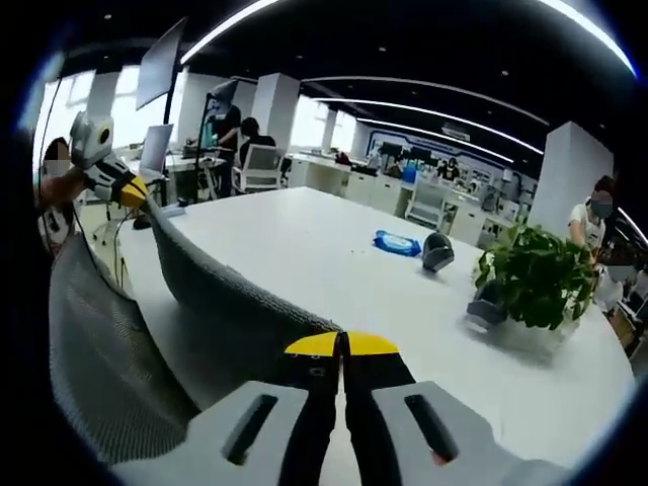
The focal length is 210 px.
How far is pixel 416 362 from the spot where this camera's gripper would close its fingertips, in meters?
0.29

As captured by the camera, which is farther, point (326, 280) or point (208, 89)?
point (208, 89)

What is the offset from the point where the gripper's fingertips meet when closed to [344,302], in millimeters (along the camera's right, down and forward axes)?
(9, 89, 324)

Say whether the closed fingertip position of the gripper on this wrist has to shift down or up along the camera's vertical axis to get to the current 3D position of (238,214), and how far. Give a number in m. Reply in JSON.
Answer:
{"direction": "up", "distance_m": 0.144}

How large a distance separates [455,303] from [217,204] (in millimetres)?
988

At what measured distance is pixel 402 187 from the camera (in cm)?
278.8

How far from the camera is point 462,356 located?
32.8 cm

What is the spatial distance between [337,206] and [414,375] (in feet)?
3.12

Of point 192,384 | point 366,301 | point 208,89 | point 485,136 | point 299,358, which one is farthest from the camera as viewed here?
point 485,136

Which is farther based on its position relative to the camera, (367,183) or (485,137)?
(485,137)

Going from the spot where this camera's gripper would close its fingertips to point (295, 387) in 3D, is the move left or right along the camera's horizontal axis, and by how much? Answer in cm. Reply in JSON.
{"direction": "left", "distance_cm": 2.5}

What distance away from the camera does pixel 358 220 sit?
0.99 m

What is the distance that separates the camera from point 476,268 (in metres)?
0.61

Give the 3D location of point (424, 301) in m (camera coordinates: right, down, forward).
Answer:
(0.228, 0.167, 0.498)

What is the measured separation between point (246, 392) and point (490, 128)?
6.13 m

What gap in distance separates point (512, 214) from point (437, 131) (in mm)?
3800

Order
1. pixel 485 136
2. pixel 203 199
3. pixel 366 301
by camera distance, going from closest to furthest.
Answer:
pixel 366 301, pixel 203 199, pixel 485 136

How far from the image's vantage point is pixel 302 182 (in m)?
3.66

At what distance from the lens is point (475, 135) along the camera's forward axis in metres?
4.76

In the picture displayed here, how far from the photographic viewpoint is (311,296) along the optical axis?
1.473 feet

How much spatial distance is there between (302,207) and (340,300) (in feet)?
2.13

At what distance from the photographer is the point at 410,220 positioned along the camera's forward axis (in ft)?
9.25

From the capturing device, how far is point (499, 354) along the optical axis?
0.32 metres

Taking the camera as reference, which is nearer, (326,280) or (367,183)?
(326,280)

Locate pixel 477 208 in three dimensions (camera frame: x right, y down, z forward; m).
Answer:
(2.052, -0.408, 2.594)

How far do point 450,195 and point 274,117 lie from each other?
155.15 inches

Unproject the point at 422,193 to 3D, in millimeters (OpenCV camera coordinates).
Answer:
(1181, -575, 2699)
